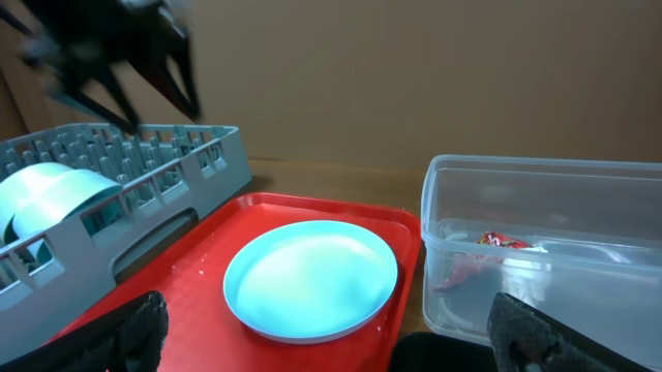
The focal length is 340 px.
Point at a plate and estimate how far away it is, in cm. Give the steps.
Location: (311, 278)
Edges: (223, 291), (396, 273)
Span in pixels = sqrt((396 - 223)^2 + (291 - 273)^2) = 174 px
Real span: about 18.0 cm
Distance from the camera = focal length * real span / span in pixels = 340 * 18.0 / 174 = 35.2 cm
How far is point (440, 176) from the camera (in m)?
0.39
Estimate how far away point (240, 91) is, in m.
0.68
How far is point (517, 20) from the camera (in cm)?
47.1
